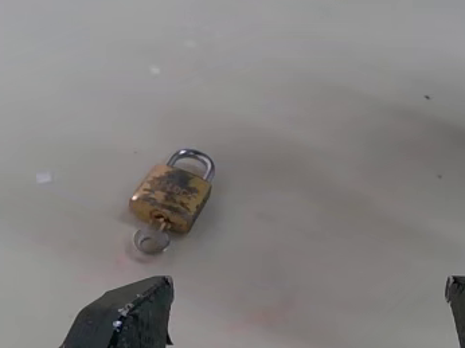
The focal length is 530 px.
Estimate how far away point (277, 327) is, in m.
0.162
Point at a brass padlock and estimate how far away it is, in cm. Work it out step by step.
Pixel: (168, 200)
Edges: (141, 183), (196, 216)
Span in pixels = √((196 − 141)² + (216 − 183)²) = 64 px
Actual span ≈ 2.3 cm
Distance from the camera = focal length × actual span / span in pixels = 530 × 2.3 / 64 = 19.0 cm
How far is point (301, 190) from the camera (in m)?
0.210
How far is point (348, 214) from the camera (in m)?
0.206
